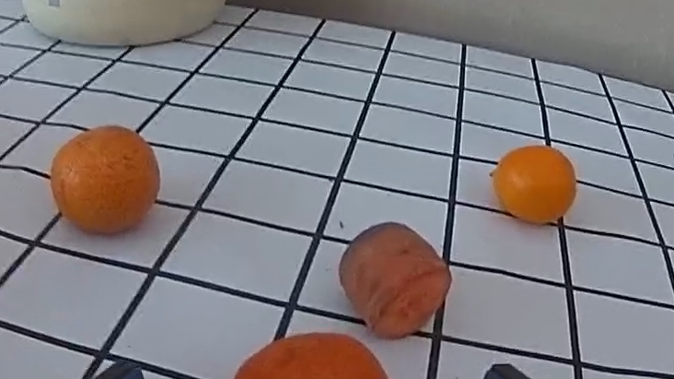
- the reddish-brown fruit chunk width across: 3 cm
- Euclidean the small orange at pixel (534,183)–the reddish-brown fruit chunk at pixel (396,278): 9 cm
